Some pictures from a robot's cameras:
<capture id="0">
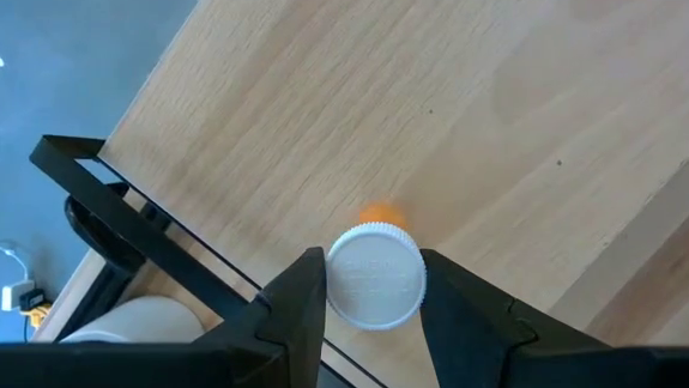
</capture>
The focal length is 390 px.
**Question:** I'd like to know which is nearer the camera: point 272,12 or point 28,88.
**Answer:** point 272,12

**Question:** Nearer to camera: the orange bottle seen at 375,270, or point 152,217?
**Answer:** orange bottle seen at 375,270

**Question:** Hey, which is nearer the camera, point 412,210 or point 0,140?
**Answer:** point 412,210

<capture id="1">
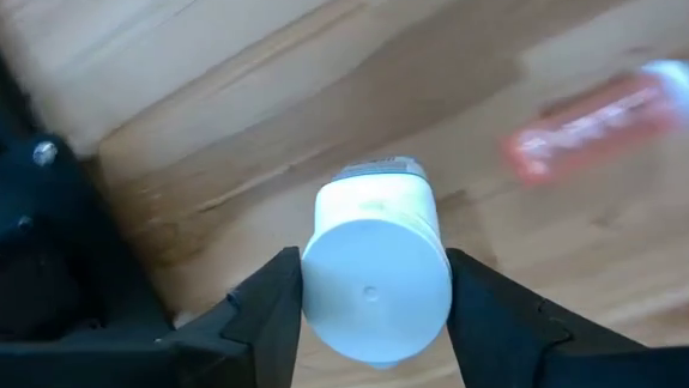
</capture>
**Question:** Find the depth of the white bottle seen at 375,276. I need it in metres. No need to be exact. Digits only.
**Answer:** 0.09

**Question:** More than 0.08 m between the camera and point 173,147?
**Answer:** yes

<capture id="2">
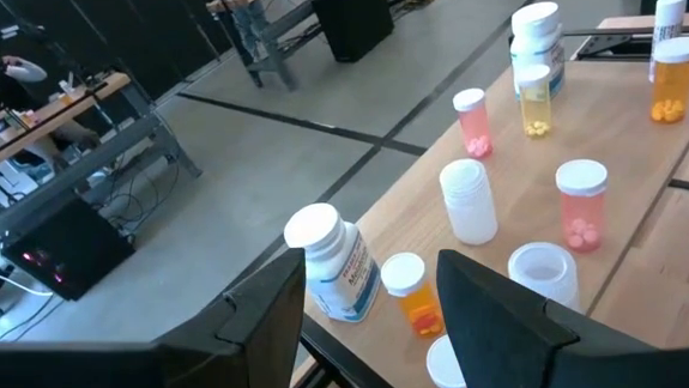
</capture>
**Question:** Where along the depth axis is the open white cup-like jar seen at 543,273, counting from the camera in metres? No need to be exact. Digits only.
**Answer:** 0.20

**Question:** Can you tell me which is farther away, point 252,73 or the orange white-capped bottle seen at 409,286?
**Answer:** point 252,73

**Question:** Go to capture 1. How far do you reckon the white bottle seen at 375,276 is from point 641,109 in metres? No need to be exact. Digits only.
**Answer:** 0.14

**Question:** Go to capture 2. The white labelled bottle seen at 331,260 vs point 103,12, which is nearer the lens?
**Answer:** white labelled bottle seen at 331,260

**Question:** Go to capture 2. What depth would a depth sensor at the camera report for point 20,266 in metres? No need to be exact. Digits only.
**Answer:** 2.14

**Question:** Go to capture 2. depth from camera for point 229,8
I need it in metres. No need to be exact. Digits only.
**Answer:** 3.50

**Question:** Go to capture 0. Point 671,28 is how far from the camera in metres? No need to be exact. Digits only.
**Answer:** 0.15

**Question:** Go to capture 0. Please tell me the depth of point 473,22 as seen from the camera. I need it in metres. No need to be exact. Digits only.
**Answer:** 0.15

